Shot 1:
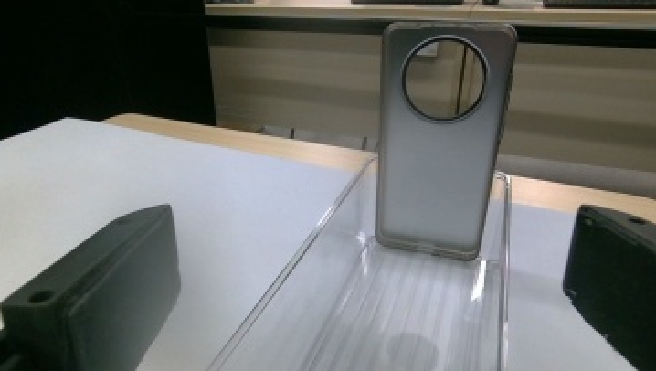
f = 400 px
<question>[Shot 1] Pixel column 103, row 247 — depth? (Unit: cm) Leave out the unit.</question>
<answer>7.1</answer>
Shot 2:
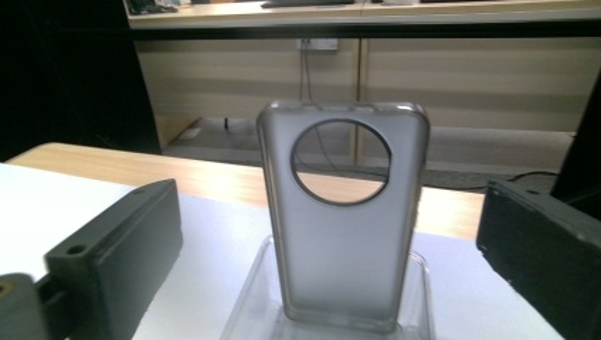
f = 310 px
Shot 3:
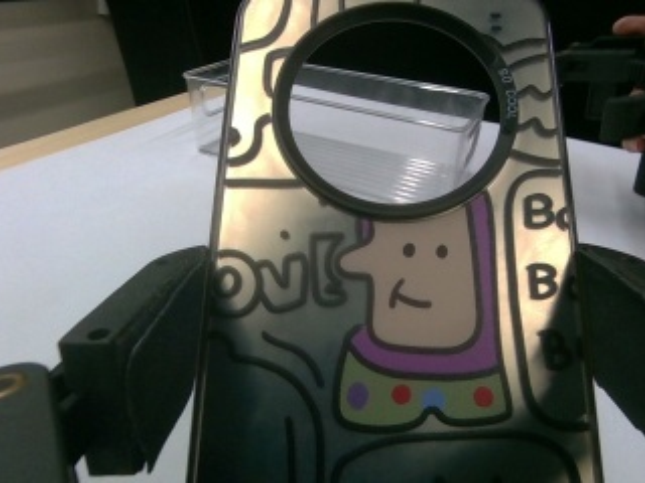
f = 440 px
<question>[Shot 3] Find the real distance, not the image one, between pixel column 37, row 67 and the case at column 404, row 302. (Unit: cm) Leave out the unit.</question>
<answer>175.1</answer>
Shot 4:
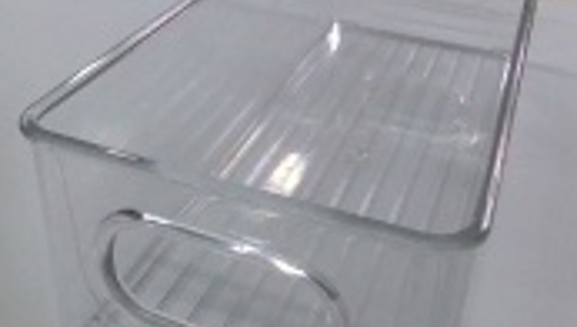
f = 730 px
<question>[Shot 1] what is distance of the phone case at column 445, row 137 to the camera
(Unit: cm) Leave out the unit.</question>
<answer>26.5</answer>
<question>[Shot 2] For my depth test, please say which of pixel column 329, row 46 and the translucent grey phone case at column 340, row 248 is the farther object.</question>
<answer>pixel column 329, row 46</answer>
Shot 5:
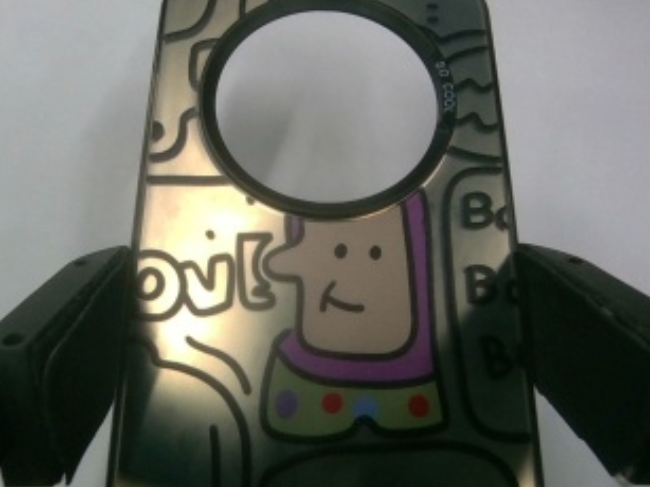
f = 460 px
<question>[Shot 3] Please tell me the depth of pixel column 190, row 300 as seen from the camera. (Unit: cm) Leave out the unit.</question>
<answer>8.0</answer>
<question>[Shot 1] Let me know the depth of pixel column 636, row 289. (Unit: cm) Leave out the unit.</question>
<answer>6.6</answer>
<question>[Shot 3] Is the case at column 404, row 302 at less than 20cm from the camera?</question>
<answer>yes</answer>
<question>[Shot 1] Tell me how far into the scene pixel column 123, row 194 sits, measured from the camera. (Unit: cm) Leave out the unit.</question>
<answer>40.4</answer>
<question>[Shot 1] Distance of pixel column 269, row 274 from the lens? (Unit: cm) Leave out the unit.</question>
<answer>29.2</answer>
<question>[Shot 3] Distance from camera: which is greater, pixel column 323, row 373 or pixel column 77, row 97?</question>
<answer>pixel column 77, row 97</answer>
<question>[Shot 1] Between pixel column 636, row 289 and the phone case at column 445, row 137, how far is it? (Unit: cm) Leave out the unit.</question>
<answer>20.8</answer>
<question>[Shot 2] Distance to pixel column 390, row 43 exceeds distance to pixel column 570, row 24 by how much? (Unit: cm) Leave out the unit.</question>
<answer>46.9</answer>
